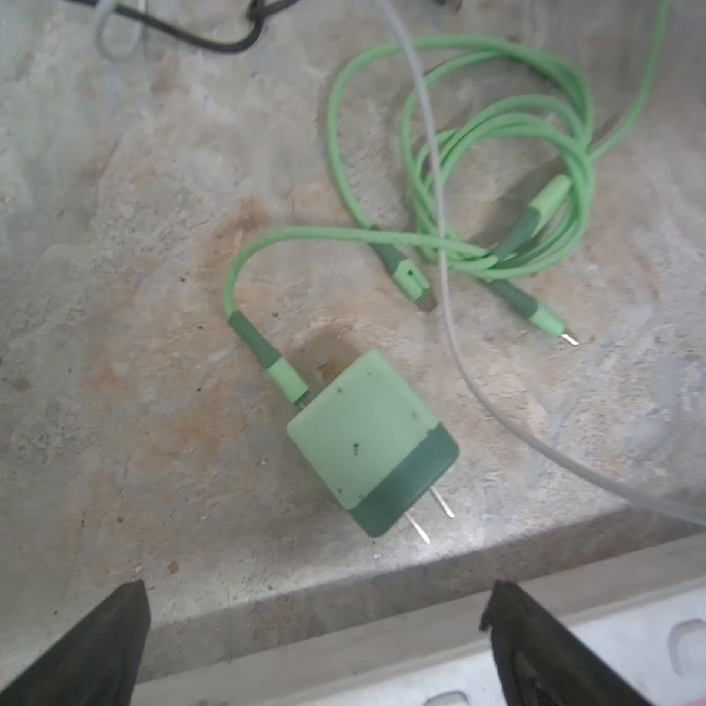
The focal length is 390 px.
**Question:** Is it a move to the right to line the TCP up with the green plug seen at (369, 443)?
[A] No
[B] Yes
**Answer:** B

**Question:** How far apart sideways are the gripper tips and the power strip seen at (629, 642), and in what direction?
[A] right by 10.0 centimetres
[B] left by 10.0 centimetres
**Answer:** A

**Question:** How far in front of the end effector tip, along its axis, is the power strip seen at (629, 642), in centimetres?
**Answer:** 1.4 centimetres

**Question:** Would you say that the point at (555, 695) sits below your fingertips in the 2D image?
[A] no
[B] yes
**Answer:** B

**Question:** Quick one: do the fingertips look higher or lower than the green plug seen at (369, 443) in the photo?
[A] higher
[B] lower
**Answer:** B

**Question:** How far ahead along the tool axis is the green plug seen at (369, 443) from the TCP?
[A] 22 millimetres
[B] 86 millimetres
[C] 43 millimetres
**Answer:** C

